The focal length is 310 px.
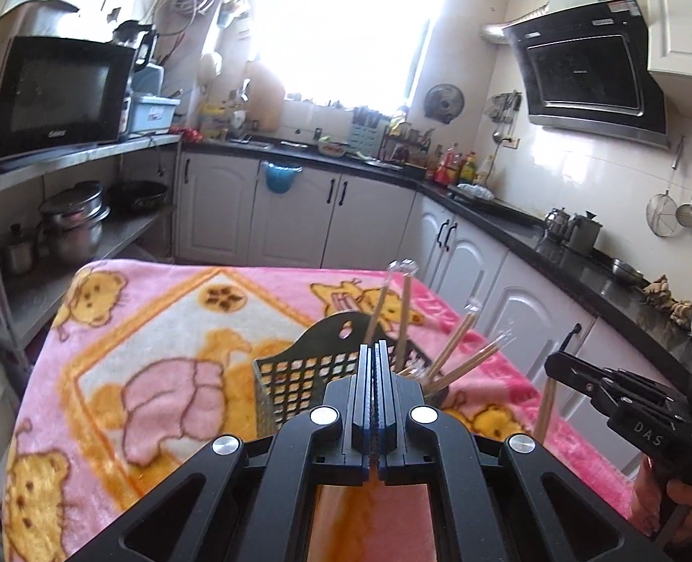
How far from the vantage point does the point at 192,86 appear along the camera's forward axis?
1355 millimetres

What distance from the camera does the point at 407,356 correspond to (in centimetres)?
33.3

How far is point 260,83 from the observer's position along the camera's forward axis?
1642 mm

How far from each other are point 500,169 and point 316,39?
1.519m

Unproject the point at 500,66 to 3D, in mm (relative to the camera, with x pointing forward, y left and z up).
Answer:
(1662, -1088, 1567)

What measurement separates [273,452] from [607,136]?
1.587m

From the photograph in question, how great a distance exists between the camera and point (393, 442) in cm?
7.3

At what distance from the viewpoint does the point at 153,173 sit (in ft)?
4.362

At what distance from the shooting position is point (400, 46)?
1.734 meters

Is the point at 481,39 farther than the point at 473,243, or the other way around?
the point at 481,39

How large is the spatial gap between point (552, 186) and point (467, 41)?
1.342 m

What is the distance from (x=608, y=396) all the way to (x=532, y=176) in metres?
1.679

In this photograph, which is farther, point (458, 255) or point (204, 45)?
point (204, 45)

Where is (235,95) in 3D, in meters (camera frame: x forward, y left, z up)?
(1.413, 0.620, 1.010)

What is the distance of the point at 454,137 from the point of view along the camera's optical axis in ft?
6.360

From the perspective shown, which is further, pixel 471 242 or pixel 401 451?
pixel 471 242

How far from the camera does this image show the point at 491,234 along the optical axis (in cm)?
92.0

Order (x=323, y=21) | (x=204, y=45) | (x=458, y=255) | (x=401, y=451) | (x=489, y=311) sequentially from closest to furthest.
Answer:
(x=401, y=451)
(x=489, y=311)
(x=458, y=255)
(x=204, y=45)
(x=323, y=21)

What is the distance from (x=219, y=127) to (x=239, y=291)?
4.919 ft

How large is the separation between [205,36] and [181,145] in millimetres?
721

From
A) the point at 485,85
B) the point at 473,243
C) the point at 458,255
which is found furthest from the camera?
the point at 485,85

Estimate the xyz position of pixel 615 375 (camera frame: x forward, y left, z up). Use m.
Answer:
(0.153, -0.192, -0.069)

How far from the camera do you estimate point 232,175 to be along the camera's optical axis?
1.404 m
